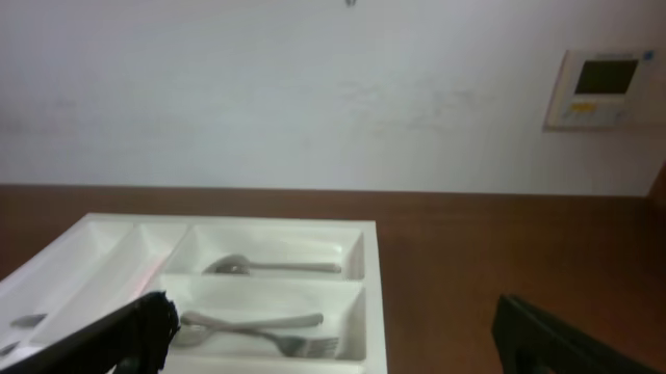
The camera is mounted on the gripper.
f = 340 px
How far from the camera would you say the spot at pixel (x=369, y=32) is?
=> Approx. 0.538 metres.
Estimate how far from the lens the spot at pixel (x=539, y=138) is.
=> Approx. 0.596 metres.
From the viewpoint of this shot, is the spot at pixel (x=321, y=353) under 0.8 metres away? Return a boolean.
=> True
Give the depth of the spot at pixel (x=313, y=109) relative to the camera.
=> Approx. 0.602 metres.
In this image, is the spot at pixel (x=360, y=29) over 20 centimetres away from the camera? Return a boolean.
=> True
